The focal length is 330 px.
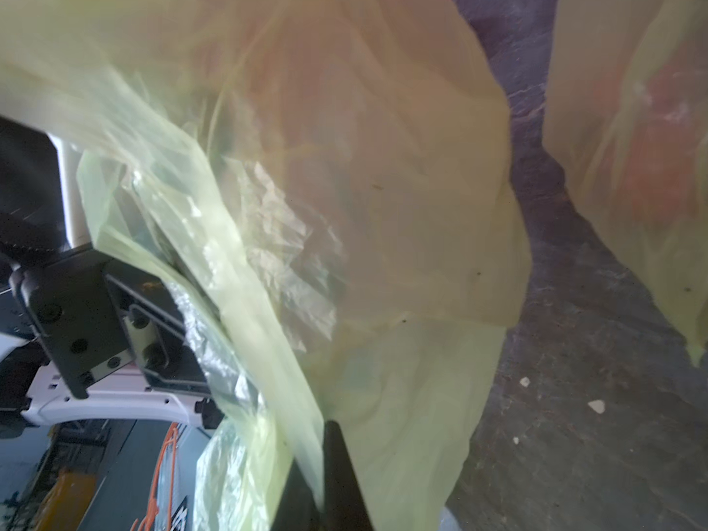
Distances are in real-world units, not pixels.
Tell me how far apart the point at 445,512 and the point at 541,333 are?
16.8 centimetres

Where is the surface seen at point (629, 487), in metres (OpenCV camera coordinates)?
(0.171, 0.131, 0.235)

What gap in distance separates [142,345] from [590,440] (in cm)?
29.5

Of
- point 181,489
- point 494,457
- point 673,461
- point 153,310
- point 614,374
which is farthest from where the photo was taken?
point 181,489

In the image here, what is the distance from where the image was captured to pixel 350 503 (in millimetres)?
69

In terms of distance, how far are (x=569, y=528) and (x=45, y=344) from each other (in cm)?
32.8

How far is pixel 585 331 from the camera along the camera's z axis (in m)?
0.281

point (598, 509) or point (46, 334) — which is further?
point (598, 509)

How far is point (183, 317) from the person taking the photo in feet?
0.350

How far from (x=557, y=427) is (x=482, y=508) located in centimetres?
8.7

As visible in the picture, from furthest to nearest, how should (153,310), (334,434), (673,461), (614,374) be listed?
(614,374) → (673,461) → (153,310) → (334,434)

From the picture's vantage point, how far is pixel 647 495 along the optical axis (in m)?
0.229

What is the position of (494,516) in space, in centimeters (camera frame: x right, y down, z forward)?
(10.8, 18.4, 27.9)

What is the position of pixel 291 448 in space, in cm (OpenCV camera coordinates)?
(-1.6, 4.3, 8.2)

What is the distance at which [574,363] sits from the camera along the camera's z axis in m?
0.278

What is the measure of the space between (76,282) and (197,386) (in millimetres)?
63

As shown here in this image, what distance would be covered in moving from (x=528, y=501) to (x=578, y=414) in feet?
0.234

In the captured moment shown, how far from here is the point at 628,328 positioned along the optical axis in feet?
0.864

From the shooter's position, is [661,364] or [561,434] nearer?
[661,364]

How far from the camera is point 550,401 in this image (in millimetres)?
280

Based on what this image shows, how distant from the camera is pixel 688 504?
0.217 metres

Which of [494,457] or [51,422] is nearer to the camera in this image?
[494,457]

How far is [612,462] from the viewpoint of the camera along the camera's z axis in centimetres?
24.5
